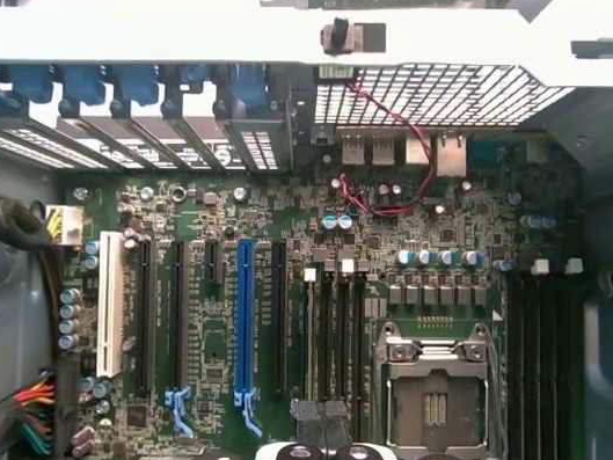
I need to know: is the CPU socket at (431, 396) over 18 cm from the camera? Yes or no?
Answer:
yes
I'd like the distance from the camera to point (586, 342). Give it in cm. Leave out the unit.
Answer:
28.1
what depth is point (457, 71) at
Give it in cm. Leave out the unit.
Answer:
18.0
